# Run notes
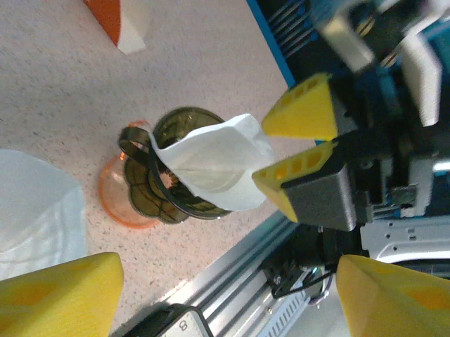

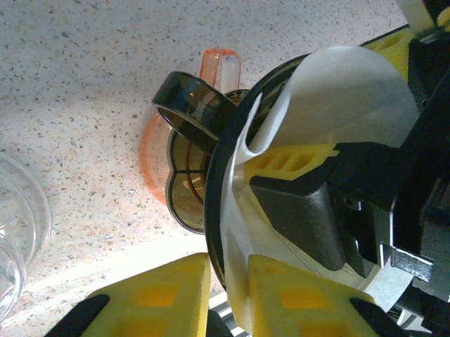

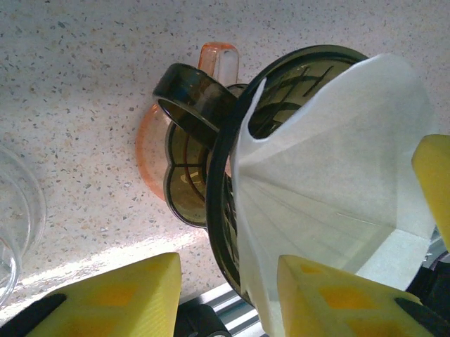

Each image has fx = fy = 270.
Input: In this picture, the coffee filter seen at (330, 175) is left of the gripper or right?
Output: Right
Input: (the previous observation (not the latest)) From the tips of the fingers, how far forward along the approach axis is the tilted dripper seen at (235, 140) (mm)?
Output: About 11 mm
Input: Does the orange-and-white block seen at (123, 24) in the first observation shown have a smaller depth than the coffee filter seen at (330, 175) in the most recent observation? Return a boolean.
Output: False
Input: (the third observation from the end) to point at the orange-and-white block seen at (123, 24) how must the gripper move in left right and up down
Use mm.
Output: Left by 152 mm / up by 80 mm
